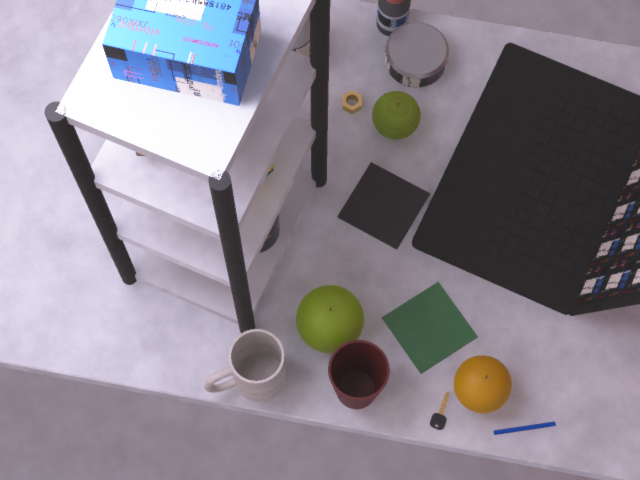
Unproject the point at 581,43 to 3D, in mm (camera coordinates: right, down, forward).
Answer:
(358, -269, 1724)

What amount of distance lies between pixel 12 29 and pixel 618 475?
3.257 feet

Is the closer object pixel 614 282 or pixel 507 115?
pixel 614 282

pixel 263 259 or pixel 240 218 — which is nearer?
pixel 240 218

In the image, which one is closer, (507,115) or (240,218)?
(240,218)

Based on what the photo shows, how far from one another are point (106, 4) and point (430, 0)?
109.6 cm

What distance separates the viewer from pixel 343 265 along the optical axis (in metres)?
1.614

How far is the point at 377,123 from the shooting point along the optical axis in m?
1.639

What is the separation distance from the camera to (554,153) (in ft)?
5.427

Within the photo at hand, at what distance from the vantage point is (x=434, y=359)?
157.0cm

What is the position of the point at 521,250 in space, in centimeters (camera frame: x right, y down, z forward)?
(25.7, 1.3, 160.8)

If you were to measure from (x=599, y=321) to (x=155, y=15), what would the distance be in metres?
0.754

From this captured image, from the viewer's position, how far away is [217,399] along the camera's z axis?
155.5cm

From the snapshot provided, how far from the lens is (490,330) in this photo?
1.585 metres

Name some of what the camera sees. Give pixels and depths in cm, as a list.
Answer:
- tile (429, 327): 158.4 cm
- box (185, 45): 110.0 cm

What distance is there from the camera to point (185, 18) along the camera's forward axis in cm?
110.9

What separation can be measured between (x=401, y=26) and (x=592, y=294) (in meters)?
0.445

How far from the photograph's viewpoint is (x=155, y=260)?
1597 millimetres
